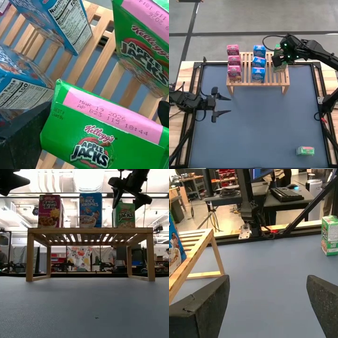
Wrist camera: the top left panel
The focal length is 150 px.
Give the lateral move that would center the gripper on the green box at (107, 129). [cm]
0.3 centimetres left to line up with the green box at (107, 129).
